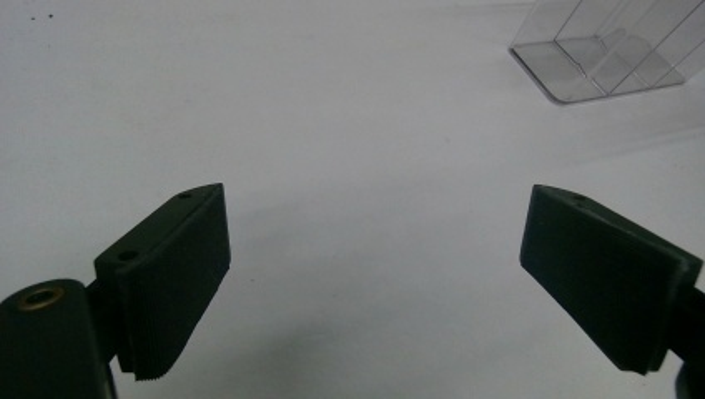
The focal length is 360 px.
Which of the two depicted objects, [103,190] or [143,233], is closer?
[143,233]

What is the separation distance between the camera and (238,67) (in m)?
0.198

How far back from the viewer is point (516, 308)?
0.148 meters

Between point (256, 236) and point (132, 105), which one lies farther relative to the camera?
point (132, 105)

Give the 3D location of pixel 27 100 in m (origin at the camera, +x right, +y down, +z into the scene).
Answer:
(-0.149, -0.046, 0.164)

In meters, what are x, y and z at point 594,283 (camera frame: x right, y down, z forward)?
(0.054, 0.019, 0.080)

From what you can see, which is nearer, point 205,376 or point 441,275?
point 205,376

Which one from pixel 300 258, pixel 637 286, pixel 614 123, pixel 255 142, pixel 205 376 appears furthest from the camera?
pixel 614 123

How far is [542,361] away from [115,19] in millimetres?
273

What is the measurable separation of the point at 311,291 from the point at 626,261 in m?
0.100

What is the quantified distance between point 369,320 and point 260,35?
0.175 meters

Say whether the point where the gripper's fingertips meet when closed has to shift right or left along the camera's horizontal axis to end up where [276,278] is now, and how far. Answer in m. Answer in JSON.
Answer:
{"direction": "left", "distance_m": 0.039}

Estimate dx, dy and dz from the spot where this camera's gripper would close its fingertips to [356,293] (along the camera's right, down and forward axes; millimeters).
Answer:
(-8, 35, 30)

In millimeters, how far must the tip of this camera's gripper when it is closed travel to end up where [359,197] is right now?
54

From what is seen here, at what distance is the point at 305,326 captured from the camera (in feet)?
0.432

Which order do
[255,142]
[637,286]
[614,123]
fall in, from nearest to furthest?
[637,286] → [255,142] → [614,123]

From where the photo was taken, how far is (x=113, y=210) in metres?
0.143

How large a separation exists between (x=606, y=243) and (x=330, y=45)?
18.9 centimetres

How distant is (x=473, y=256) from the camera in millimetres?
158

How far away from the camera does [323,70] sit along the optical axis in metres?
0.207

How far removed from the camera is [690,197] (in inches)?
7.84

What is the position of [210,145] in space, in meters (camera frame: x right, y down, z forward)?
(-0.066, -0.025, 0.167)

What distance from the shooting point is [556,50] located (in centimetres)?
25.3

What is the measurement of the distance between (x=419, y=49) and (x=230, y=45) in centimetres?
11.7

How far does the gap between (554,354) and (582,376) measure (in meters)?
0.012

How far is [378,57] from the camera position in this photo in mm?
221

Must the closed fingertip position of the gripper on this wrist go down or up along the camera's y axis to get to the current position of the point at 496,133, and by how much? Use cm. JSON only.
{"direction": "up", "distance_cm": 3.9}
